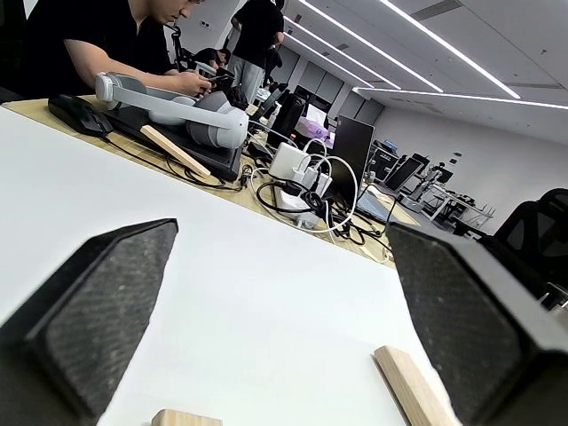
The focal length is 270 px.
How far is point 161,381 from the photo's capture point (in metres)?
0.170

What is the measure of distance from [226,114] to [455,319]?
53.8cm

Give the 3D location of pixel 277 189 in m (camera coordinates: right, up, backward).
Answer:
(-0.011, 0.064, -0.571)

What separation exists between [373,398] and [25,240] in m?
0.314

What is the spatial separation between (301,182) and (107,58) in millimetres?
610

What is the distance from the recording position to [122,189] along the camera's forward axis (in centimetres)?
32.6

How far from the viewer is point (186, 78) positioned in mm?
839

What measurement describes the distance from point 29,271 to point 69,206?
9.1 cm

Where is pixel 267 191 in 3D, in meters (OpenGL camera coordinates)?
(-0.032, 0.060, -0.570)

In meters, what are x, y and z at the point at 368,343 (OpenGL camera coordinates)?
(0.097, -0.139, -0.301)

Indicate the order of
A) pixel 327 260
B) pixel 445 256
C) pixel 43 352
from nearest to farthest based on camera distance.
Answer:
pixel 43 352
pixel 445 256
pixel 327 260

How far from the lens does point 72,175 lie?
0.990 feet

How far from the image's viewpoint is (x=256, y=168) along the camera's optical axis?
0.683 metres

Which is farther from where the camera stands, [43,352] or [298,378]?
[298,378]

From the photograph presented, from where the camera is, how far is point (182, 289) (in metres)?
0.239

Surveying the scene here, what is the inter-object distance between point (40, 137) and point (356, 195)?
650mm

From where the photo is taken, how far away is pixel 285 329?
25.6 centimetres

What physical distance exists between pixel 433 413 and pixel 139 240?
0.948 feet

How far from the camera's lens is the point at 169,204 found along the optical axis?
13.62 inches

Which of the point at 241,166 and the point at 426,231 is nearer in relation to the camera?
the point at 426,231

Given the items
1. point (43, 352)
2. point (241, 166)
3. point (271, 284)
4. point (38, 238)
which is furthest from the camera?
point (241, 166)

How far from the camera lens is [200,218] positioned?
0.353 metres

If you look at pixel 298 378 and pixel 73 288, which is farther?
pixel 298 378
